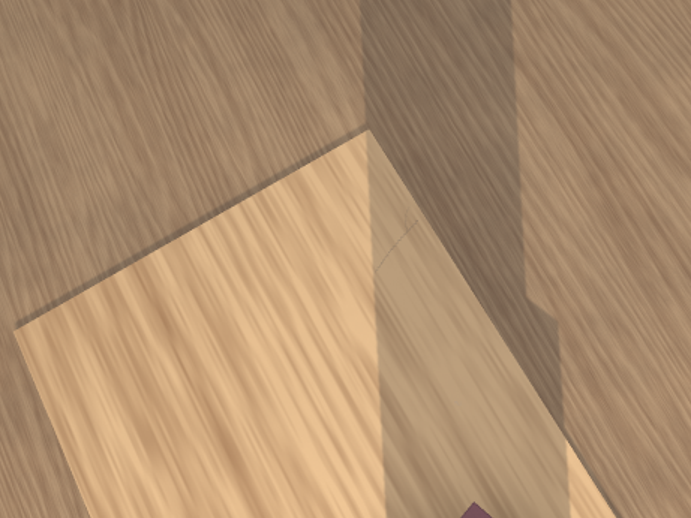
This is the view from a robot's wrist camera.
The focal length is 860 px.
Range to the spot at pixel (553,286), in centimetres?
42.1
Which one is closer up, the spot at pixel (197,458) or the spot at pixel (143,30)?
spot at pixel (197,458)
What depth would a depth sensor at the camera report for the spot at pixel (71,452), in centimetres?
42.8
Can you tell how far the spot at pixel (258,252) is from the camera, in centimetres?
44.8
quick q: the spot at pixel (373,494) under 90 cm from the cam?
Yes
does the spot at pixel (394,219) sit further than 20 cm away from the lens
Yes
